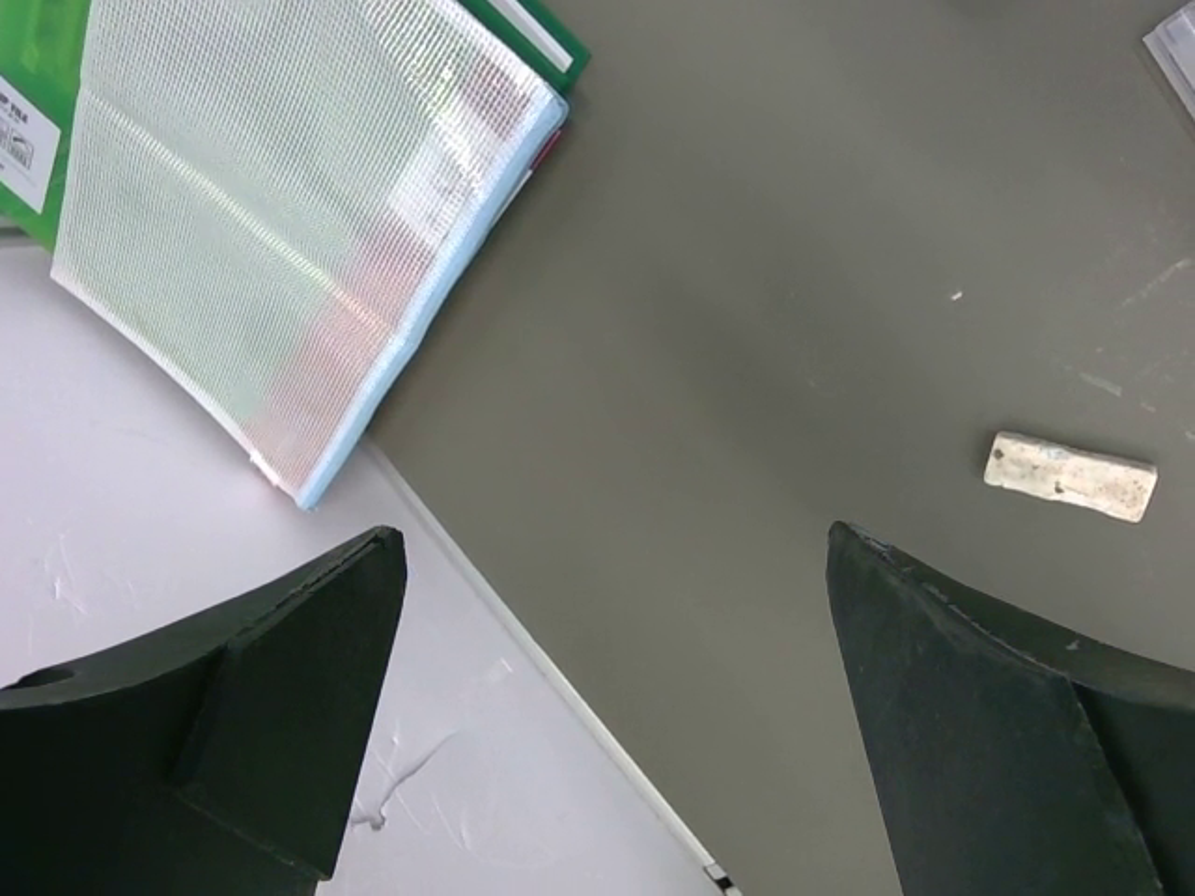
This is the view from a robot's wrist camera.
the beige eraser at (1048, 471) width: 20 mm
the beige eraser at (1048, 471) camera range: 276 mm
